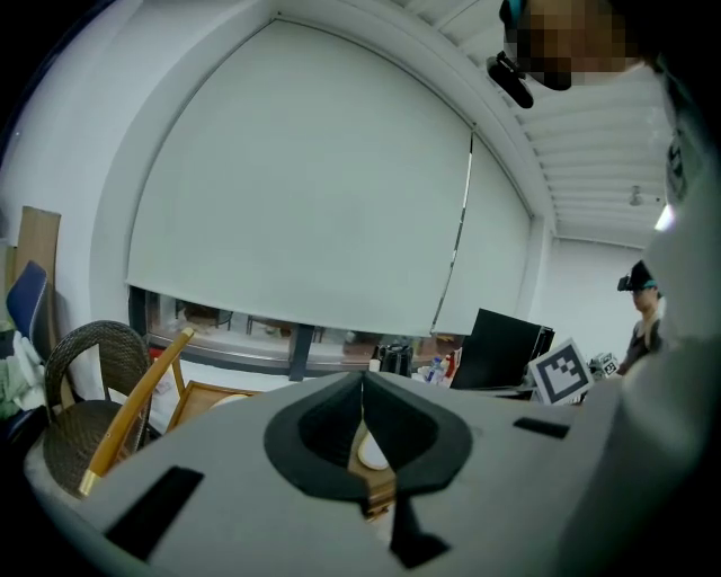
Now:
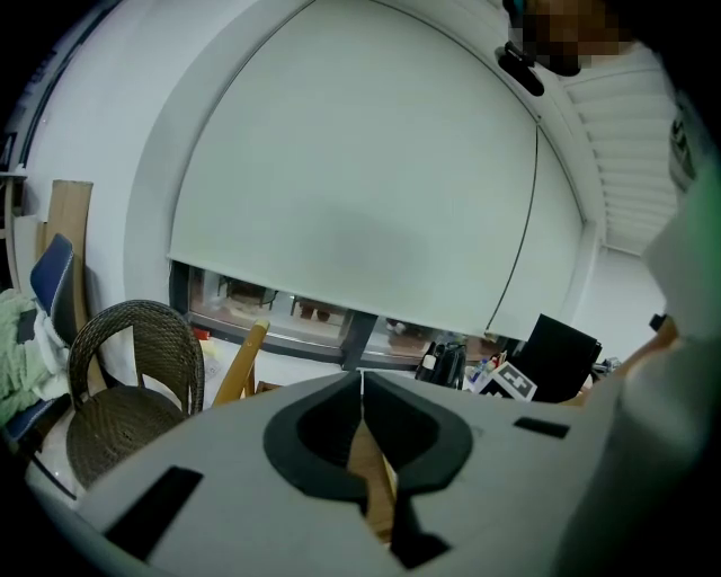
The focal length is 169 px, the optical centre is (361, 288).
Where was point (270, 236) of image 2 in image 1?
[208, 260]
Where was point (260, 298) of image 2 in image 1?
[216, 319]
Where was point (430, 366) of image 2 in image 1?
[376, 370]
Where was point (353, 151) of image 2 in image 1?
[275, 180]
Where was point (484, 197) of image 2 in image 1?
[410, 206]
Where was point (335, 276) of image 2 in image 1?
[266, 292]
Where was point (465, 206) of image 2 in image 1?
[389, 217]
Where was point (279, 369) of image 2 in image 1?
[230, 382]
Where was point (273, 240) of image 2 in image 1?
[210, 264]
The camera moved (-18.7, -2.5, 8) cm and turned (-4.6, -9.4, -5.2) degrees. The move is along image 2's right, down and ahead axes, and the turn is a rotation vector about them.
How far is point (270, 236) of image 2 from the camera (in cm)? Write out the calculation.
In image 1: (208, 260)
Lens distortion: too large to triangulate
Estimated depth ≈ 55.1 cm
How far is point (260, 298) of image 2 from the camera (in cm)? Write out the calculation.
In image 1: (216, 319)
Lens distortion: too large to triangulate
Estimated depth ≈ 110.8 cm
